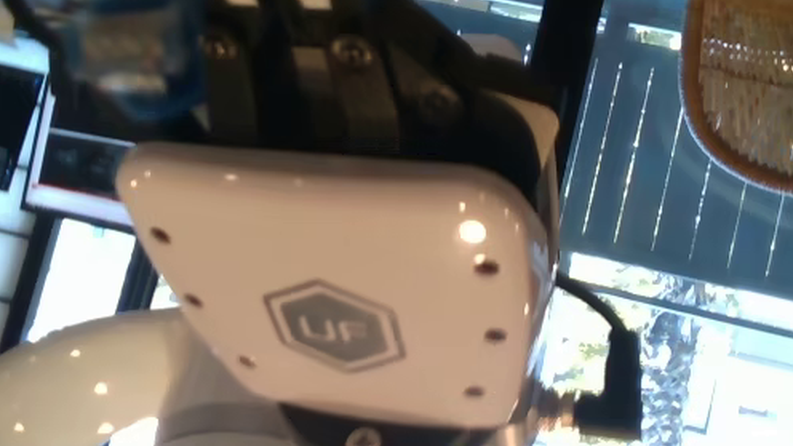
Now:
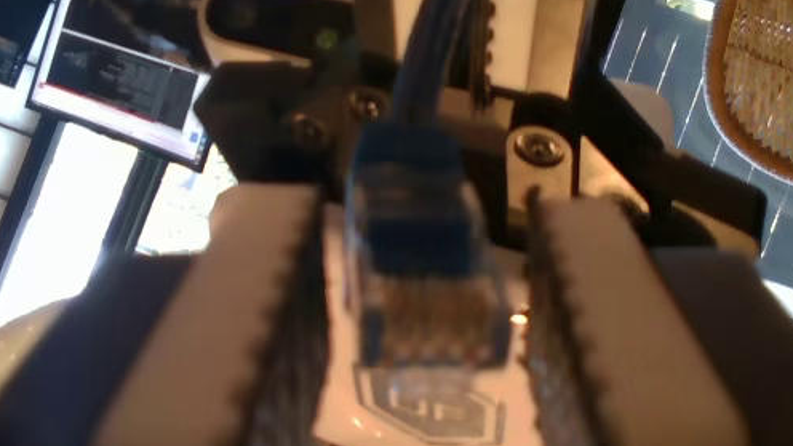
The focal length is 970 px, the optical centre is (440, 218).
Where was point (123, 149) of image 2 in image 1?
[120, 239]
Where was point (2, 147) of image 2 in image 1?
[1, 252]
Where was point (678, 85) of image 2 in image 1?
[659, 116]
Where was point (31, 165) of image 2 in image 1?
[31, 267]
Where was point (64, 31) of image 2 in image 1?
[52, 131]
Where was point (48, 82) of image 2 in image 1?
[41, 182]
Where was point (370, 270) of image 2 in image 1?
moved
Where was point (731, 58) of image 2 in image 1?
[705, 78]
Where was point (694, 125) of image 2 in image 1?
[680, 149]
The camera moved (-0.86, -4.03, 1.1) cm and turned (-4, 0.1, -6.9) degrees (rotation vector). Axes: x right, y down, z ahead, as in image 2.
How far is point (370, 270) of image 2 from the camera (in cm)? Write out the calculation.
Match in image 1: it moved, so can't triangulate
Depth by eye ~ 11.0 cm
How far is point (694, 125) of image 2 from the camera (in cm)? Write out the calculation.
Match in image 1: (680, 149)
Lens distortion: small
Corrected for the turn = (680, 149) rotated by (4, -0.1, 6.9) degrees = (690, 110)
Disparity in y = 110 - 125 = -15 px
Pixels from centre = 110 - 218 = -108 px
Depth = (focal length * move down - pixels from centre * move ahead) / disparity = (970 * (-4.03) - (-108) * 1.1) / (-15) = (-3909.1 - (-118.8)) / (-15) = -3790.3 / (-15) = 252.7 cm
